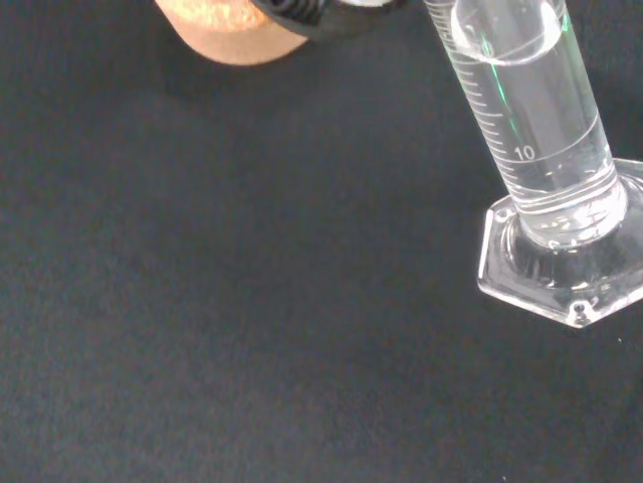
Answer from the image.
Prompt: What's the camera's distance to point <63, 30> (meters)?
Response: About 0.29 m from the camera.

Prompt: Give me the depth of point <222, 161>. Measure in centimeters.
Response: 27 cm from the camera.

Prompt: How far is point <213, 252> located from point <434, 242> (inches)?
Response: I'd say 4 in.

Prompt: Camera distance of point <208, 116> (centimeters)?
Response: That's 27 cm.

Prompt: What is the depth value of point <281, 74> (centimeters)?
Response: I'd estimate 27 cm.

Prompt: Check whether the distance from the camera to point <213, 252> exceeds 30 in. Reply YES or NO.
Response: NO

